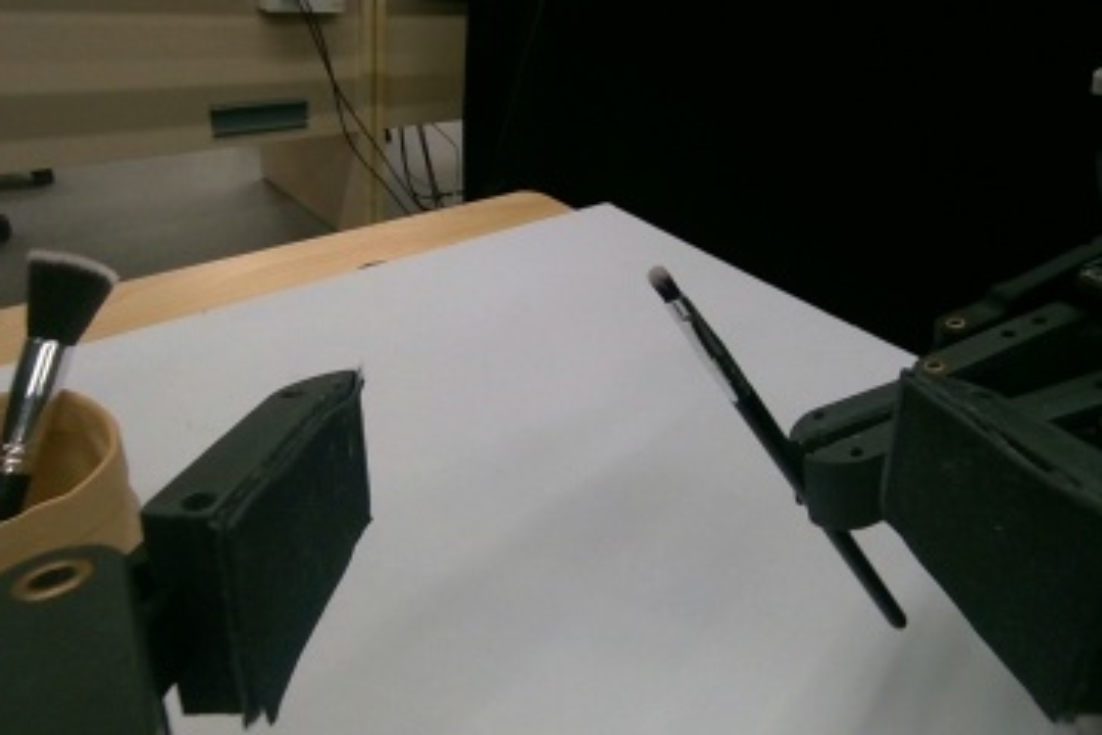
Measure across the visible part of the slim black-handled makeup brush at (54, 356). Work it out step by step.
True size ≈ 8.1 cm
Edges: (27, 490), (75, 256)
Size in the image = √((75 - 27)² + (490 - 256)²) = 239 px
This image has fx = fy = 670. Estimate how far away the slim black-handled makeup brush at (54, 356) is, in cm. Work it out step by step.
Distance from the camera = focal length · true size / size in the image = 670 · 8.1 / 239 = 22.7 cm
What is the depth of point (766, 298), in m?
0.557
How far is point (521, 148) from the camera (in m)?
1.530
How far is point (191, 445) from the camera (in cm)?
32.8
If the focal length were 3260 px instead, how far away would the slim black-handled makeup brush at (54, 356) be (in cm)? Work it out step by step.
Distance from the camera = focal length · true size / size in the image = 3260 · 8.1 / 239 = 110.5 cm
